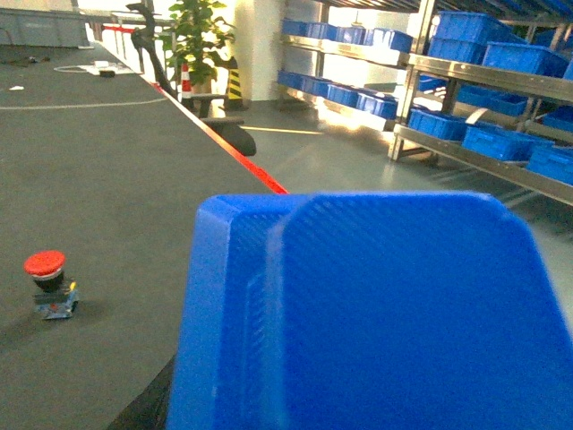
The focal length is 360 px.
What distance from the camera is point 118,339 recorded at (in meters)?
0.415

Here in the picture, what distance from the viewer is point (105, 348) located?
1.321 ft

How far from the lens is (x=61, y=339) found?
0.407 m

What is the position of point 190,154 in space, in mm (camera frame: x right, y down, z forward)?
(-271, -180, 938)

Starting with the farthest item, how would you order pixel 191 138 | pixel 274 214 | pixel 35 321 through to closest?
pixel 191 138, pixel 35 321, pixel 274 214

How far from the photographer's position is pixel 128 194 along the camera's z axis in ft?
2.387

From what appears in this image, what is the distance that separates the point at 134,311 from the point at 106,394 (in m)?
0.114

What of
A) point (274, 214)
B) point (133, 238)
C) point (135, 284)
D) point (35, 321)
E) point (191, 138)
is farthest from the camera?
point (191, 138)

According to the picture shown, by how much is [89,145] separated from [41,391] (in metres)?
0.749

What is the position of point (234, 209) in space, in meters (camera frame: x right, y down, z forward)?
(-0.013, -0.003, 0.079)

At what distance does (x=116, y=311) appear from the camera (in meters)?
0.451

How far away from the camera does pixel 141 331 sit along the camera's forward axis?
0.429 meters

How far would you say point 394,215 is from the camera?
65 millimetres

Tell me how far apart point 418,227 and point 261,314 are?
0.032m

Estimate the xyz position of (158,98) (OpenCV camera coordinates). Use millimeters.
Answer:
(-530, -487, 1406)

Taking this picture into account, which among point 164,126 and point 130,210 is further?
point 164,126

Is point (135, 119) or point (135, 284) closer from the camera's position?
point (135, 284)

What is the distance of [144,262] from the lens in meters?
0.541

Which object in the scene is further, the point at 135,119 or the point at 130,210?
the point at 135,119

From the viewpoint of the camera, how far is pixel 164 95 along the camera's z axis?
1.490m

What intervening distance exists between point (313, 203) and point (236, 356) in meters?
0.029

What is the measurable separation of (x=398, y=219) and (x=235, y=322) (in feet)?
0.113

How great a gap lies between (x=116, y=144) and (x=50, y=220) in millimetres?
402
